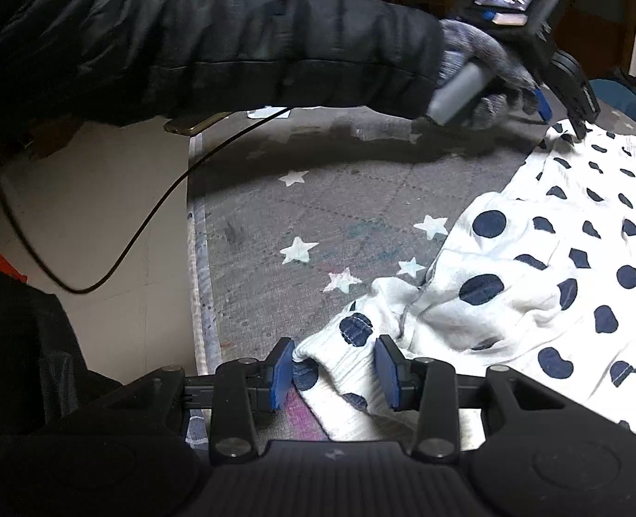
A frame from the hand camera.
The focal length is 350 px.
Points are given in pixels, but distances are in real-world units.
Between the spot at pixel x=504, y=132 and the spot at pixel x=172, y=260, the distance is 1289 millimeters.
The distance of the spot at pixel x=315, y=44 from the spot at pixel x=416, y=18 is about 88 millimeters.
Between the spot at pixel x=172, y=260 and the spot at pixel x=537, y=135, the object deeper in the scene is the spot at pixel x=172, y=260.
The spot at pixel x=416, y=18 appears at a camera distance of 213 millimeters.
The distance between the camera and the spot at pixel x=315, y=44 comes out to 205 millimeters.
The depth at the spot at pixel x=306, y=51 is 207 millimeters.
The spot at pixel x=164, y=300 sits 1186 millimeters from the camera.
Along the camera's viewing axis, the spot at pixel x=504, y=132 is 335 millimeters out.
